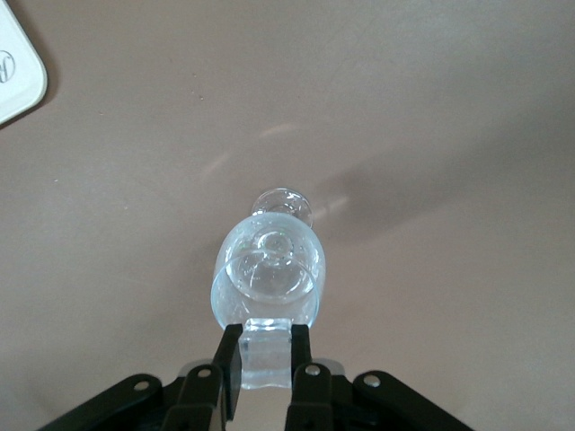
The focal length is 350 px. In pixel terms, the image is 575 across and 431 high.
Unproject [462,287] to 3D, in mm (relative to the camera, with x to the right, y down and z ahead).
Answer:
(200, 82, 401)

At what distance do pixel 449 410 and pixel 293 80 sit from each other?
17.61 inches

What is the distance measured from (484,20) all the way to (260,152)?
0.255 metres

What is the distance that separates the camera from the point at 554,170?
1.201 feet

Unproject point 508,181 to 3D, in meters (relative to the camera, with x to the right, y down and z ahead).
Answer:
(0.235, -0.038, 0.371)

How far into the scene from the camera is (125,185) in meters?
0.386

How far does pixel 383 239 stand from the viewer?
0.391 meters

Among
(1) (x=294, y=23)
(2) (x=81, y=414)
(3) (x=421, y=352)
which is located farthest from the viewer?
(3) (x=421, y=352)

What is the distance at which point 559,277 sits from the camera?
1.293 ft

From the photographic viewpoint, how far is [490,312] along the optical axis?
40.7cm

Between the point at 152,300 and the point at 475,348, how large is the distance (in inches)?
15.62

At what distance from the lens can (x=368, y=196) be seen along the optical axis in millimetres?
380

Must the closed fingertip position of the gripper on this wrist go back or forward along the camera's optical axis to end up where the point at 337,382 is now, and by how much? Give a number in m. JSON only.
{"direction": "back", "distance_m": 0.046}

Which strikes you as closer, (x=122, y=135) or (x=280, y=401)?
(x=122, y=135)

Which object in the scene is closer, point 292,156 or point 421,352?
point 292,156

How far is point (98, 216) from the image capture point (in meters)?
0.396

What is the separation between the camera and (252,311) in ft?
0.634

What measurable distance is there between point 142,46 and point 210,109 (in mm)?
92

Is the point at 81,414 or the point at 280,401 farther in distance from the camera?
the point at 280,401

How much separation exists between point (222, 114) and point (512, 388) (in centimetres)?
48.1

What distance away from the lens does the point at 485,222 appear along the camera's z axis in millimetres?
382

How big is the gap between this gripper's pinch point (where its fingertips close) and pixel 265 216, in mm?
99

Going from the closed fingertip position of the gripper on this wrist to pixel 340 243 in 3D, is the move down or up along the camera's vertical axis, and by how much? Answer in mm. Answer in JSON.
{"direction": "up", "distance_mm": 29}

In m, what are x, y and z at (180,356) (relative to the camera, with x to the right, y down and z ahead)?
(-0.138, 0.176, 0.436)

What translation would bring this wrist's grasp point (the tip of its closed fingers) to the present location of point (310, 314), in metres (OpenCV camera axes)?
(0.023, -0.004, 0.033)

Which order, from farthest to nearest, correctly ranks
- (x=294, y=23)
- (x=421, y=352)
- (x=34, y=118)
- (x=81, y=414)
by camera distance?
(x=421, y=352) > (x=34, y=118) > (x=294, y=23) > (x=81, y=414)

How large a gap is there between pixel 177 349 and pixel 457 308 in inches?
13.57
